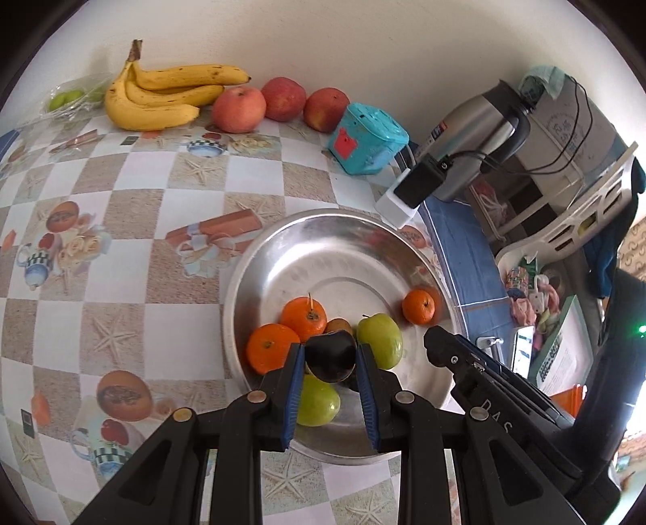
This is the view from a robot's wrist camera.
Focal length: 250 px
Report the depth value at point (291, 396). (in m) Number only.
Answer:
0.079
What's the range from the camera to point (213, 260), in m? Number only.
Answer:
0.202
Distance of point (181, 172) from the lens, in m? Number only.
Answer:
0.217
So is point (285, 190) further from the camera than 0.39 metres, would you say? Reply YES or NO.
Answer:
NO
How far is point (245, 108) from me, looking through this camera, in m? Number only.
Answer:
0.237
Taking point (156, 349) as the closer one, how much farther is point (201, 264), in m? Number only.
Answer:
0.042
